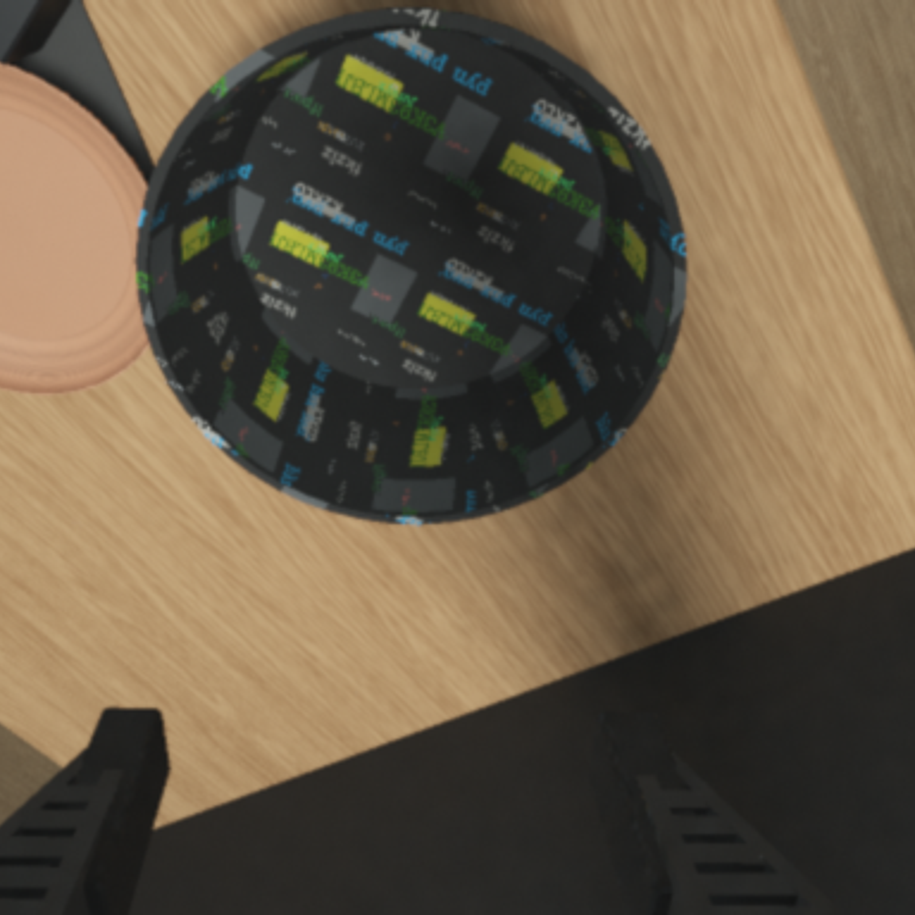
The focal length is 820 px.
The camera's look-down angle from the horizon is 55 deg.
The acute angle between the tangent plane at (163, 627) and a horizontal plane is 0 deg.
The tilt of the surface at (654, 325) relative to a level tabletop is 84 deg.
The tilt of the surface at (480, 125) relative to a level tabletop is 0 deg.
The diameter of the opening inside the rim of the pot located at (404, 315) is 19.1 cm.
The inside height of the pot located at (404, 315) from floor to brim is 8.8 cm.
